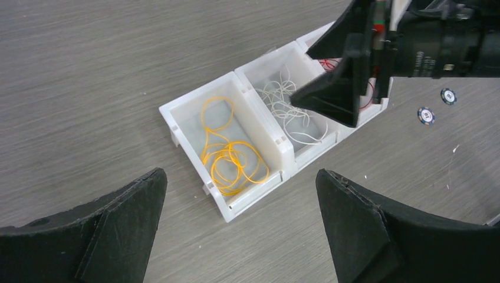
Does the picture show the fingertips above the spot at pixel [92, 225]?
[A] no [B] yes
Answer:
B
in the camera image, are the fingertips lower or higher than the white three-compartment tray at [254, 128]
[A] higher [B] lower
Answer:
B
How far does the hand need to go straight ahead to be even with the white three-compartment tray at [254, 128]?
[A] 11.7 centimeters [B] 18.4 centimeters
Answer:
B
